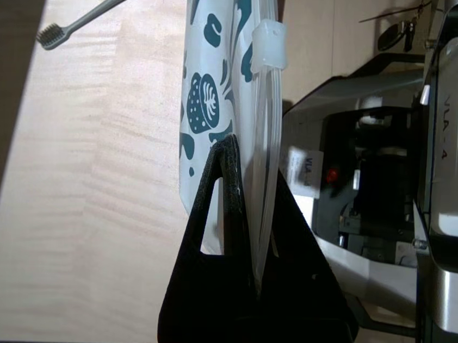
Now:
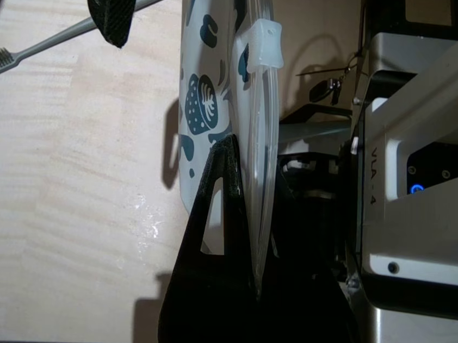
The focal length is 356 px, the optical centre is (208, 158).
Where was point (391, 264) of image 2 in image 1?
out of view
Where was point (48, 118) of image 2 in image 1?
[98, 86]
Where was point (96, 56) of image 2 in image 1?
[137, 21]
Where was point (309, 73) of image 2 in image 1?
[386, 18]
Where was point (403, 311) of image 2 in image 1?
out of view
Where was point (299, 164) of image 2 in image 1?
[373, 121]
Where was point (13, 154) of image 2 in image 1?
[70, 121]
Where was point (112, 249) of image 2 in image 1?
[160, 206]
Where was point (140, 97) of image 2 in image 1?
[181, 58]
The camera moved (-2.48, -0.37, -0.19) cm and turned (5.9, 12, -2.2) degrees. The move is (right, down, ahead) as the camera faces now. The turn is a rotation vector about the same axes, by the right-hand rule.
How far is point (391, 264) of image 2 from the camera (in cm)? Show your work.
Same point in image 1: out of view, so can't triangulate
Estimated depth: about 35.5 cm
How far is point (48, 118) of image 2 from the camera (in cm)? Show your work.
Same point in image 1: (98, 86)
Lens distortion: small
Corrected for the turn = (98, 86) rotated by (-5.9, -12, 2.2) degrees = (14, 113)
Shift in x = 14 - 48 = -34 px
Pixels from centre = 14 - 208 = -194 px
Depth = (focal length * move right - pixels from centre * move ahead) / shift = (356 * (-2.48) - (-194) * (-0.19)) / (-34) = (-882.88 - 36.86) / (-34) = -919.74 / (-34) = 27.1 cm
